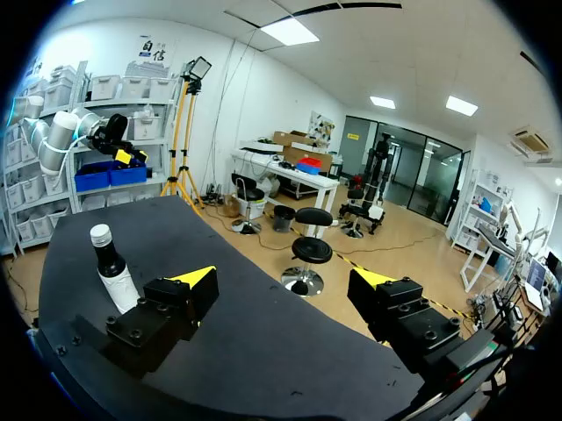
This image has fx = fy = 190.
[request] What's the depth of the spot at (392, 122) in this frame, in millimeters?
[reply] 4333 mm
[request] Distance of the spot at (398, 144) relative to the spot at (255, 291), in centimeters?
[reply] 555.4 cm
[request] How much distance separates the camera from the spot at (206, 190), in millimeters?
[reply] 2664 mm
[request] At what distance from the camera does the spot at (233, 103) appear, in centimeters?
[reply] 238.8 cm
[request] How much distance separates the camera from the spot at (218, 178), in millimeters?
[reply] 2759 mm
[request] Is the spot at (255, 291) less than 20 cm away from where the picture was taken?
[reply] No
